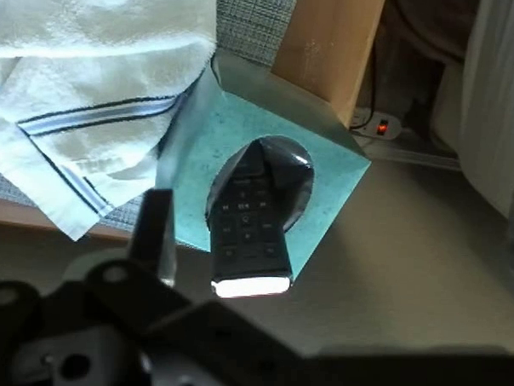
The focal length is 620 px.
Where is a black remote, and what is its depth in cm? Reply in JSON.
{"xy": [249, 226], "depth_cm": 40.9}
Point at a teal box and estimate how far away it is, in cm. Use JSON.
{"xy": [329, 180], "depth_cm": 41.7}
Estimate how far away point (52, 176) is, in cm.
53.6
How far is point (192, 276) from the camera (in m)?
0.641
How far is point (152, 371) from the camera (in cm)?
9.6
